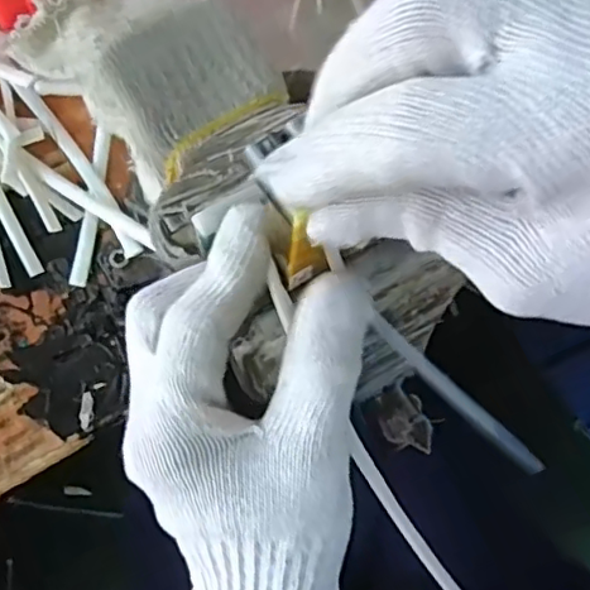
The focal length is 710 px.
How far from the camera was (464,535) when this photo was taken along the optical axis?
57.1cm

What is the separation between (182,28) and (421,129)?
193mm

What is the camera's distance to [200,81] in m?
0.318

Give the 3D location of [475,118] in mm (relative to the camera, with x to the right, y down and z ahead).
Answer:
(41, -40, 166)

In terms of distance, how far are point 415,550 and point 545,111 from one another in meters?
0.187

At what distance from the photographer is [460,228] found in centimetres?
20.2

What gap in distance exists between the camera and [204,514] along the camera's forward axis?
248 mm

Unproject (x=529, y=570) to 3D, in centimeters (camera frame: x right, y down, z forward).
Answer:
(18.3, 21.7, 56.9)

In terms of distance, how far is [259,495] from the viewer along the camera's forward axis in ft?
0.812

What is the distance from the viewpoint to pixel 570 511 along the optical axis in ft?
3.859

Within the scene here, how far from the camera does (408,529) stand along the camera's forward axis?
283 mm

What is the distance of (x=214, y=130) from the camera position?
31.2 centimetres

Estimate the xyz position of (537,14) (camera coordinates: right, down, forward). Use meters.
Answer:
(0.056, -0.066, 0.172)

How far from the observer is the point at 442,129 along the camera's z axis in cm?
16.9

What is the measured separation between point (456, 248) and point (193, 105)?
159 mm
